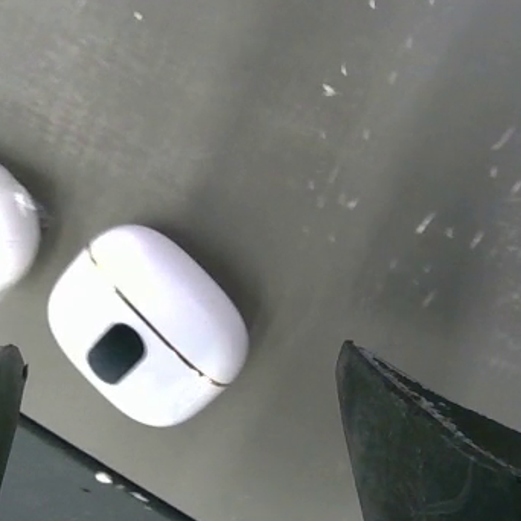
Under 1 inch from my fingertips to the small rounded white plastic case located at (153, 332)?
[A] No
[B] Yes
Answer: [B] Yes
